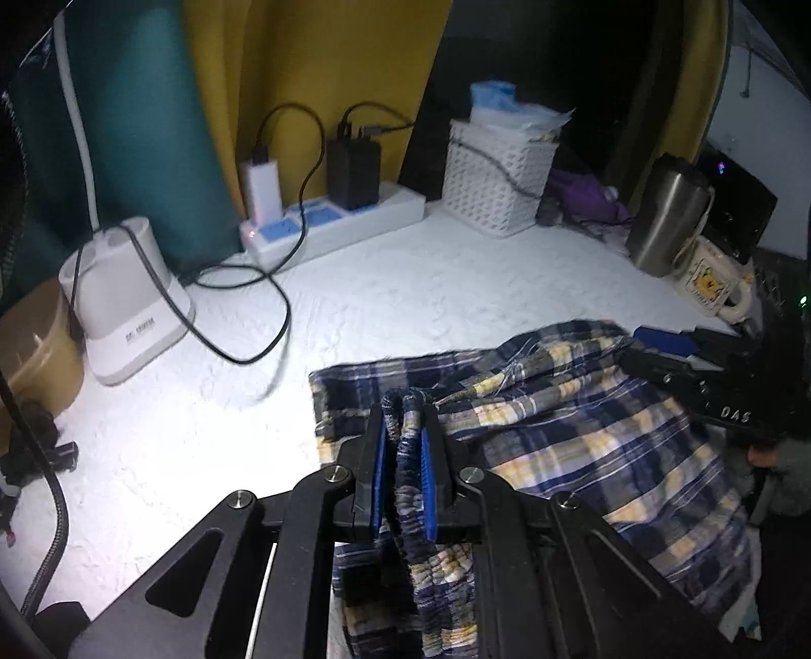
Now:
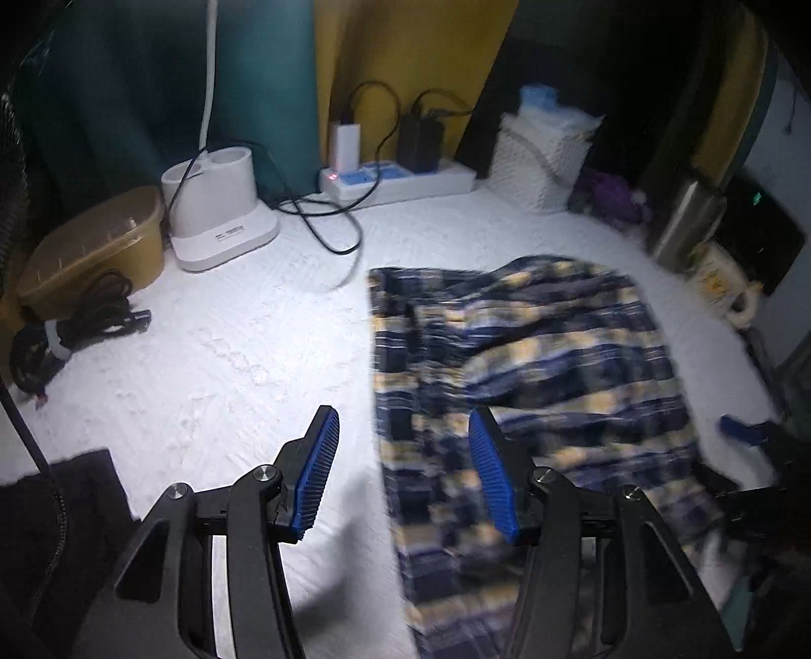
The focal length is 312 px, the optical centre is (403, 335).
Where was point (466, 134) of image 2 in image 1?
[409, 150]
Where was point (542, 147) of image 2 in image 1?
[502, 157]
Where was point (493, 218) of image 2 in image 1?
[451, 252]
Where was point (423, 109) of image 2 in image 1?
[352, 128]
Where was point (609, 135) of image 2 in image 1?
[572, 129]
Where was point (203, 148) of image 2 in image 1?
[97, 228]
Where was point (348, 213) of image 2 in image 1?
[273, 279]
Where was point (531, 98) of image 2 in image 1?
[484, 98]
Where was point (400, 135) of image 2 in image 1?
[328, 164]
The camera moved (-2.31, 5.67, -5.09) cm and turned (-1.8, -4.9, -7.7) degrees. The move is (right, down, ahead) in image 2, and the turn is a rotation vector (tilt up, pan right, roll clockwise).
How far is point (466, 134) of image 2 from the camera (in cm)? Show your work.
Same point in image 1: (409, 150)
Lens distortion: too large to triangulate
Depth by eye ≈ 35.9 cm
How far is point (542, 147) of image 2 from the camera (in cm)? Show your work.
Same point in image 1: (502, 157)
Lens distortion: too large to triangulate
Depth by eye ≈ 29.9 cm
